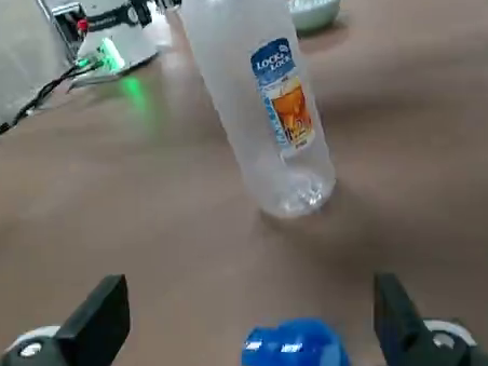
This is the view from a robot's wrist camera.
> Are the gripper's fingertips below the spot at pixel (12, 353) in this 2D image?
No.
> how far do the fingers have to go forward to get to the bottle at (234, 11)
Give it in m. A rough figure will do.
Around 0.18 meters.
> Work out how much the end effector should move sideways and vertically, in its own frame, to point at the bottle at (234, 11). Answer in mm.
Left 25 millimeters, then up 125 millimeters.
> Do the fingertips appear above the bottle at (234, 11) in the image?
No.
